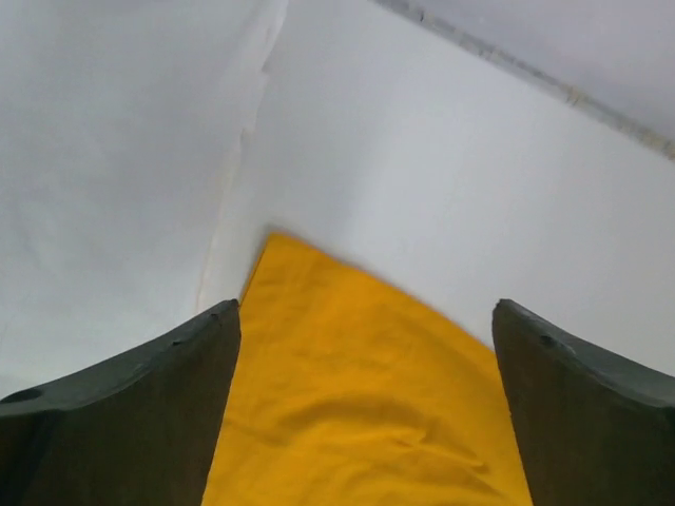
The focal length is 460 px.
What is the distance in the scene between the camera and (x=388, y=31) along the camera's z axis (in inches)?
10.25

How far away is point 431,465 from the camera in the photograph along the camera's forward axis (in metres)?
0.261

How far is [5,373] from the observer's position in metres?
0.235

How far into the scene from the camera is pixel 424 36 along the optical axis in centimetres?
26.3

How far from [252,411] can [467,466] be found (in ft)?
0.427

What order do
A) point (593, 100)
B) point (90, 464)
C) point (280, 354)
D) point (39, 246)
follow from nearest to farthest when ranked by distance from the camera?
1. point (90, 464)
2. point (39, 246)
3. point (280, 354)
4. point (593, 100)

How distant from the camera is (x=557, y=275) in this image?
0.272 metres

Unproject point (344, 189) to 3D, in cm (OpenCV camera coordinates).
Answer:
(0.4, -3.6, 25.7)

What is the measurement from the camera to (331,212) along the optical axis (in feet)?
0.841

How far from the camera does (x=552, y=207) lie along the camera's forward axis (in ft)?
0.893

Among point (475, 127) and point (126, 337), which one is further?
point (475, 127)

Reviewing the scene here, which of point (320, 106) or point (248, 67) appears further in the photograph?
point (320, 106)

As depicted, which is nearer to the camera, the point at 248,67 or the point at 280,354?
the point at 248,67

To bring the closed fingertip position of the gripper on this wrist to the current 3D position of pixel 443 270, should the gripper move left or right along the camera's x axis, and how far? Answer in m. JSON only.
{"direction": "right", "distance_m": 0.053}

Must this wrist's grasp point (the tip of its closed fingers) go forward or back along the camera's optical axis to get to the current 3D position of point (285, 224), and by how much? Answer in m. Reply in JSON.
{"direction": "forward", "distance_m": 0.104}

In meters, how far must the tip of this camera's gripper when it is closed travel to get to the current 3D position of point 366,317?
0.109

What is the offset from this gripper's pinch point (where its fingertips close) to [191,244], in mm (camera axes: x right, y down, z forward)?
(-79, -23, 73)

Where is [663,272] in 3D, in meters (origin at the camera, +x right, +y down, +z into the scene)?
(0.215, 0.013, 0.281)

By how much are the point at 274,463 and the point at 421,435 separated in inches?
3.30

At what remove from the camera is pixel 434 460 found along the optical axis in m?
0.261

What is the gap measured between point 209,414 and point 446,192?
0.622 ft

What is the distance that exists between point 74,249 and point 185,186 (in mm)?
57

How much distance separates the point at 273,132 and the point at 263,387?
0.139 metres

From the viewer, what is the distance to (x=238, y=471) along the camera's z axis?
247 millimetres

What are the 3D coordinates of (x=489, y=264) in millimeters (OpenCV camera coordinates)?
(92, 7, 267)

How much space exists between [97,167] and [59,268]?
0.162 ft

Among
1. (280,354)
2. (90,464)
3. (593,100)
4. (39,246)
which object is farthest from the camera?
(593,100)
